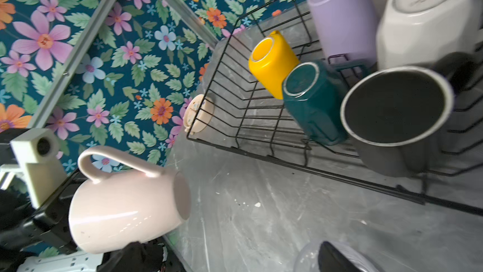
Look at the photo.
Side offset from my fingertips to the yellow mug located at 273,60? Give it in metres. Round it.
Right by 0.09 m.
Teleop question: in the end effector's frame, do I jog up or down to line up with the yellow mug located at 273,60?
Up.
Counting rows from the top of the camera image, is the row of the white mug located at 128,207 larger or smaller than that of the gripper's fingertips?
Smaller.
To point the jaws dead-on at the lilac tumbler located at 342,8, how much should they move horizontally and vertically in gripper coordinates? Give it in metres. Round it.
Right by 0.15 m; up by 0.12 m.
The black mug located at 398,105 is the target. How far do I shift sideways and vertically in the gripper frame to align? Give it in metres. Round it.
Right by 0.16 m; up by 0.04 m.
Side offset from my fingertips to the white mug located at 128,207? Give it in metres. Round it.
Left by 0.09 m.
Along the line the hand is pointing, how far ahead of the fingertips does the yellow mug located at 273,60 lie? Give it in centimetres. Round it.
29 cm.
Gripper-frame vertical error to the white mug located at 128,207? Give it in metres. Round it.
Down by 0.05 m.
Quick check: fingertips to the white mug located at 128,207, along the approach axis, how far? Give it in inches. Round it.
3 in.
